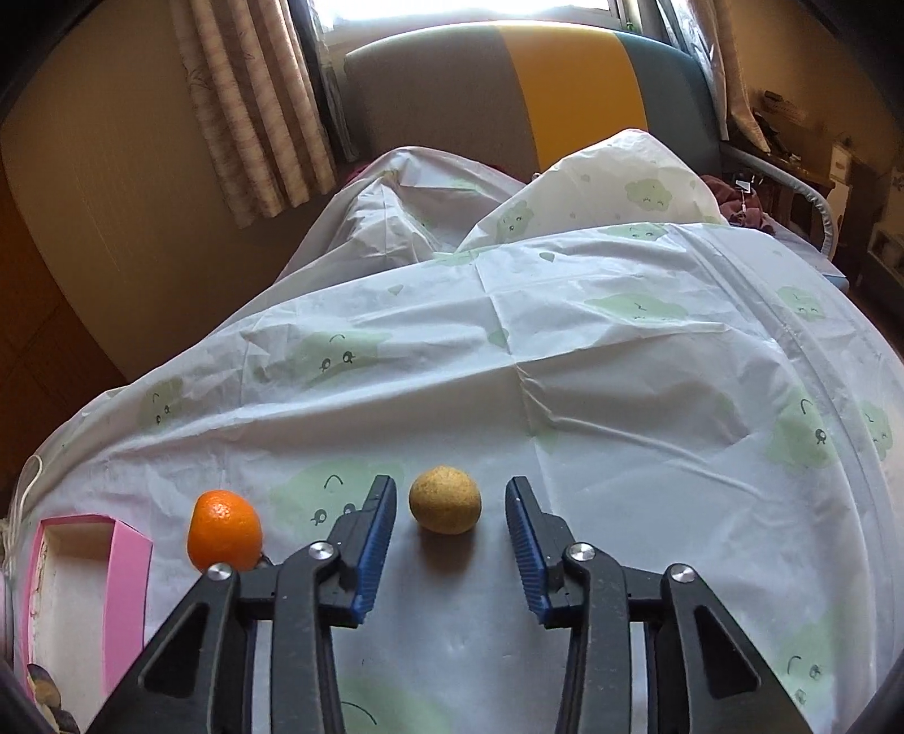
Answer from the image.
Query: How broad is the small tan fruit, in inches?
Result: About 1.0 inches.
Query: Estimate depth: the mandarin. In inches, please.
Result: About 4.3 inches.
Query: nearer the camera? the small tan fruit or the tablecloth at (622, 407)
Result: The small tan fruit.
